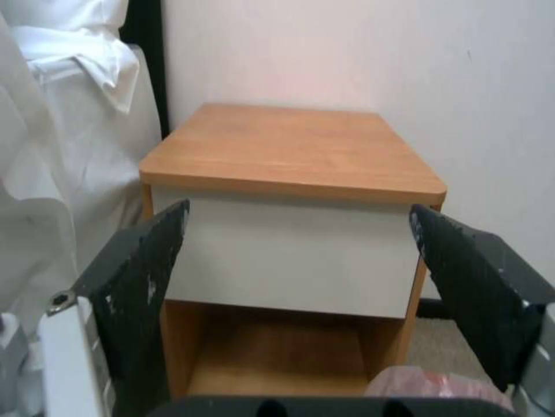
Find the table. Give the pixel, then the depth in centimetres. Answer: (x=289, y=150), 42.2 centimetres
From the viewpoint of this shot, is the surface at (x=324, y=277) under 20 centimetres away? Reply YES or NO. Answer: NO
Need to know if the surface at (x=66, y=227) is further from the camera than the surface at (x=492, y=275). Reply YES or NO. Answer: YES
